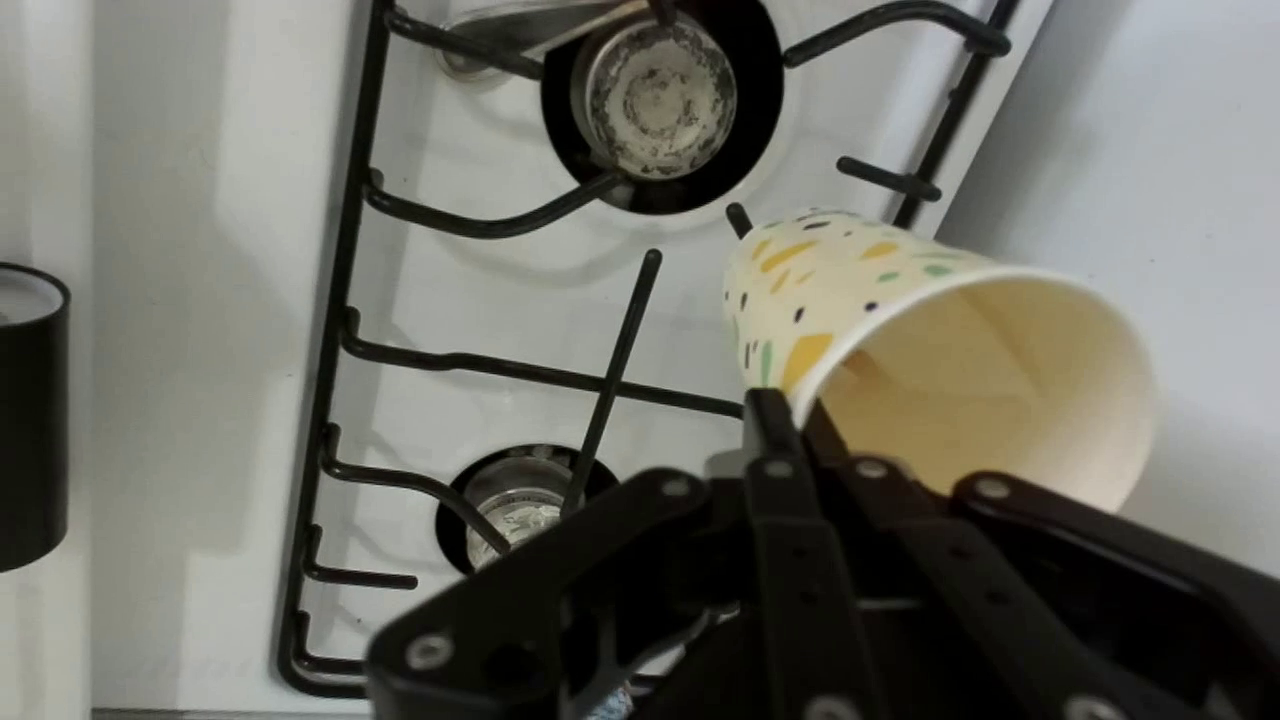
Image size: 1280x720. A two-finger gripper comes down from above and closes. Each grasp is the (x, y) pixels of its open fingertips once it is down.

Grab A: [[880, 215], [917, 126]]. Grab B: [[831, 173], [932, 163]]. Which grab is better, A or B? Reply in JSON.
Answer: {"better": "A", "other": "finger_hits_object"}

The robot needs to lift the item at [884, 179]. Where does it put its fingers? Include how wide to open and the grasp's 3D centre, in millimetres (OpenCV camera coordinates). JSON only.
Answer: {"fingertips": [[846, 193], [875, 129]], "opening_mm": 28, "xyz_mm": [93, -86, 317]}

